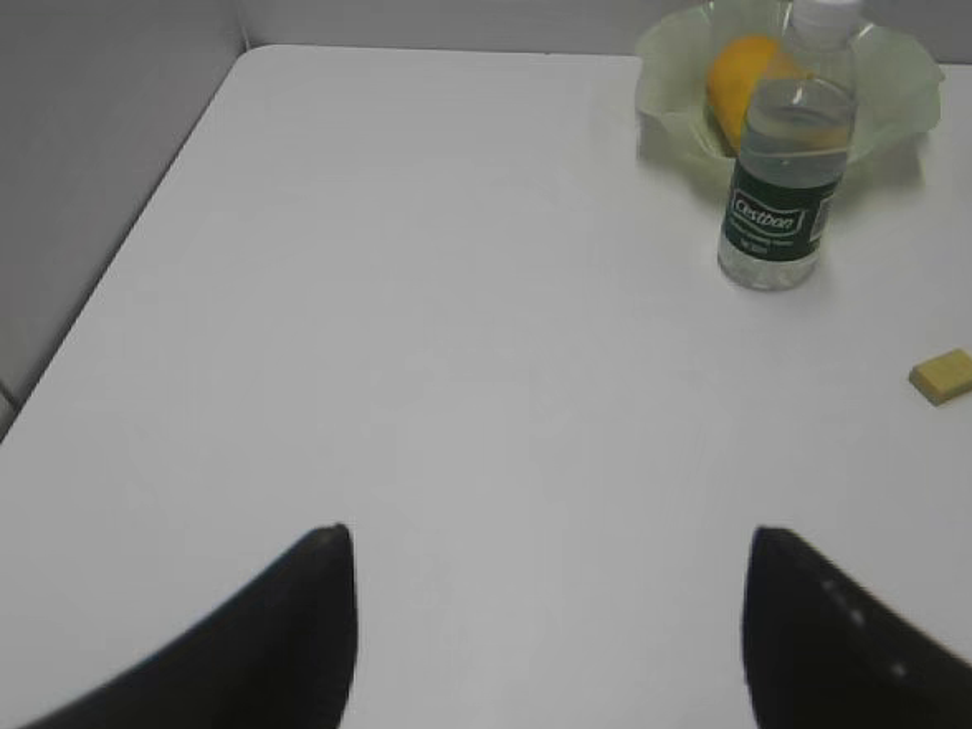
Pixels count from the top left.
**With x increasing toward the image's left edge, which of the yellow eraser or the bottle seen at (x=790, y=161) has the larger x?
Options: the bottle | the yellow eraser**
the bottle

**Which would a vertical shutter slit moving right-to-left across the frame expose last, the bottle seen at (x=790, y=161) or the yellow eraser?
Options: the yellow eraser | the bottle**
the bottle

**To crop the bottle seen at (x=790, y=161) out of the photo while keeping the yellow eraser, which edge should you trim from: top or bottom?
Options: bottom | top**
top

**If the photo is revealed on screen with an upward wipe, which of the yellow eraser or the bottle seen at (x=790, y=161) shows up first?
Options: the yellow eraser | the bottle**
the yellow eraser

